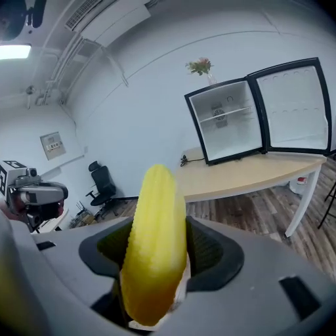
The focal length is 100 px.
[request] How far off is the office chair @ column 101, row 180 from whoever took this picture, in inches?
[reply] roughly 75.0 in
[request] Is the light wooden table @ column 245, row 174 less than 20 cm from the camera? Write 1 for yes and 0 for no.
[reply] 0
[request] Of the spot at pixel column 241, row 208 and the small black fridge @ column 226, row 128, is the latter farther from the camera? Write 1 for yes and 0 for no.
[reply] 0
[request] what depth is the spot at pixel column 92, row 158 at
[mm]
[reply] roughly 1901 mm
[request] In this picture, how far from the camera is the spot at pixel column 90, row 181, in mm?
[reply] roughly 1915 mm
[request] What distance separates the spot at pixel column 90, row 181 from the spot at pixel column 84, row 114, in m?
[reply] roughly 1.498 m
